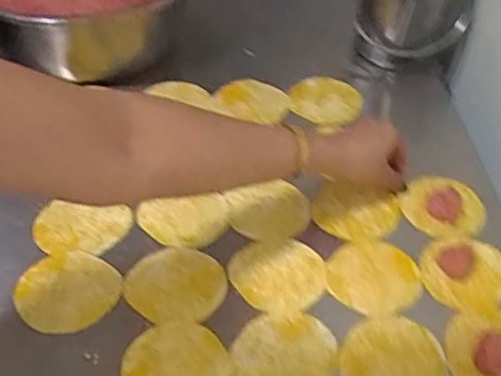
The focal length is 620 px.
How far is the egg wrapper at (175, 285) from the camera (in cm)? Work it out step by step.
Edge pixels: (123, 285), (228, 285)
Real size: about 9.7 cm
Size in the image = 228 - 123 = 105 px
Depth = focal length * real size / size in the image = 620 * 9.7 / 105 = 57.3 cm
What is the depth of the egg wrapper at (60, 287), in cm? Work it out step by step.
Edge pixels: (12, 294), (121, 293)
Real size: about 9.8 cm
Size in the image = sqrt((121 - 12)^2 + (294 - 293)^2) = 109 px
Depth = focal length * real size / size in the image = 620 * 9.8 / 109 = 55.7 cm
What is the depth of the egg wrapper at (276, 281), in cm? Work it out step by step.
Edge pixels: (227, 275), (325, 275)
Real size: about 9.2 cm
Size in the image = 325 - 227 = 98 px
Depth = focal length * real size / size in the image = 620 * 9.2 / 98 = 58.2 cm
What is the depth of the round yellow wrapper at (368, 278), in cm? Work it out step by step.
Edge pixels: (325, 276), (419, 276)
Real size: about 8.9 cm
Size in the image = 419 - 325 = 94 px
Depth = focal length * real size / size in the image = 620 * 8.9 / 94 = 58.7 cm
